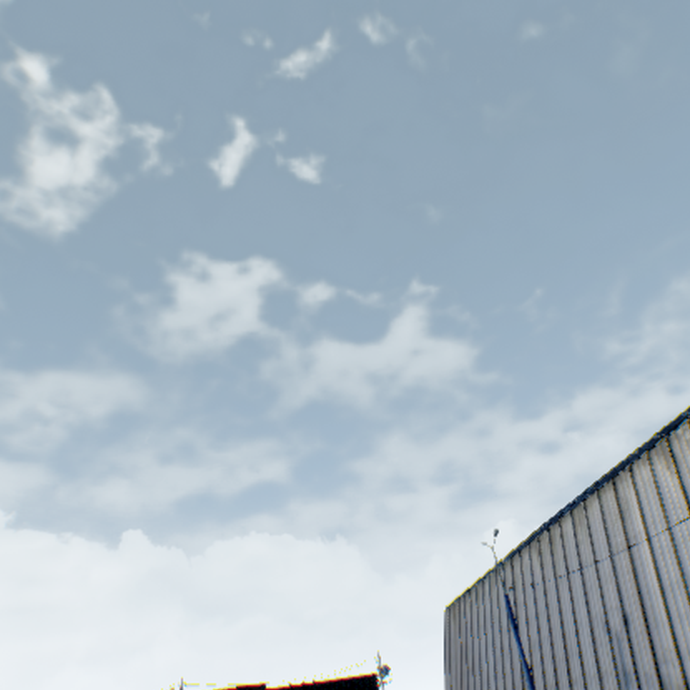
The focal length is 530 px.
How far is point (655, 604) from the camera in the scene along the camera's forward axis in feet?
71.7

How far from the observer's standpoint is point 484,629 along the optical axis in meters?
39.0

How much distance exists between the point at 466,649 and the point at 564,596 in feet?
54.1

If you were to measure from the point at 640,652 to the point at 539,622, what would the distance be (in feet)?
31.1

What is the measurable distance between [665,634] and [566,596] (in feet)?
26.1

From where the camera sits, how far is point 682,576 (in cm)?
2048

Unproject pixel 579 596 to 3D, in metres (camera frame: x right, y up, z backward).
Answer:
(11.76, -12.24, -27.49)

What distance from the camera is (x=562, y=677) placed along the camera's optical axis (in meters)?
28.1

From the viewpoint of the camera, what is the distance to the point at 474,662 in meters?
40.3

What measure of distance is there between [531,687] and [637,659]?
445cm

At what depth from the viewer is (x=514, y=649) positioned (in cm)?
3405

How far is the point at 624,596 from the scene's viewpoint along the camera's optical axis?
2392cm

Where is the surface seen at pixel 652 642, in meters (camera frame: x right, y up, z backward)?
(12.15, -11.48, -21.80)

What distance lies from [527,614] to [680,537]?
584 inches

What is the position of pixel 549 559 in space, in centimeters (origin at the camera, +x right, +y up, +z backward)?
(1167, -1185, -3109)

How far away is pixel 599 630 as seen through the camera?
25.4 metres

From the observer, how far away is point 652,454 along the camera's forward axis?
75.7 feet

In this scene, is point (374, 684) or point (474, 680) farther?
point (474, 680)

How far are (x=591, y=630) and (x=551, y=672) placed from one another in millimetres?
5092
